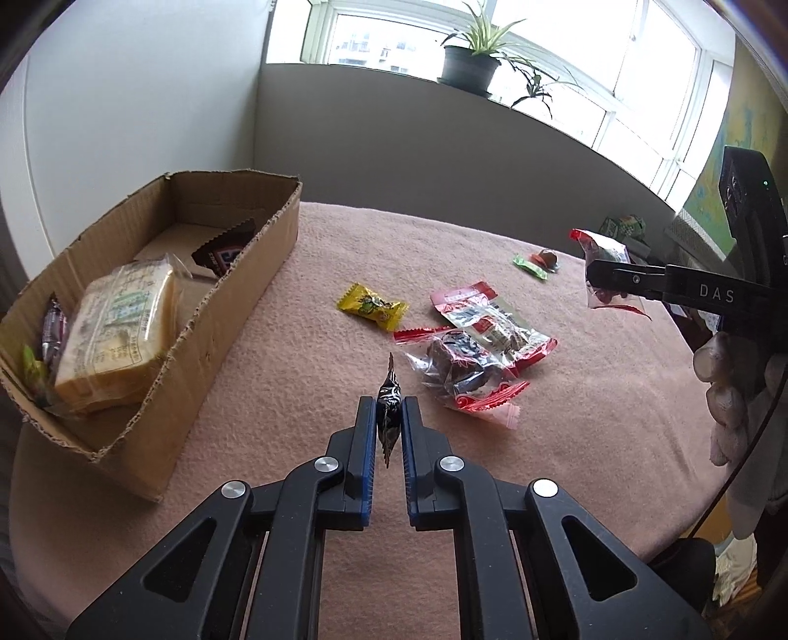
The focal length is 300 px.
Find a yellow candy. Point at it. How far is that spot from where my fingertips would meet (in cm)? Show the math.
Where the fingertips would meet: pixel (388, 407), depth ≈ 13.1 cm
Yellow candy: pixel (372, 305), depth ≈ 22.0 cm
Ahead = object depth - fingertip depth = 22.0 - 13.1 = 8.9 cm
Right of the fingertips ≈ -1.2 cm
Down from the fingertips ≈ -5.1 cm
Total distance = √(ahead² + right² + down²) = √(8.9² + (-1.2)² + (-5.1)²) = 10.3 cm
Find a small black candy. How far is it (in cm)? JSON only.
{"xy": [388, 416], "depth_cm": 10.6}
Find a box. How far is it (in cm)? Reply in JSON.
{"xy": [215, 336], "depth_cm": 14.2}
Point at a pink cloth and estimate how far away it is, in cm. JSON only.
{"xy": [566, 408], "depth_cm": 19.9}
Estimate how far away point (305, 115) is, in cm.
55.9
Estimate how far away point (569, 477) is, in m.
0.159
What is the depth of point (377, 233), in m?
0.305
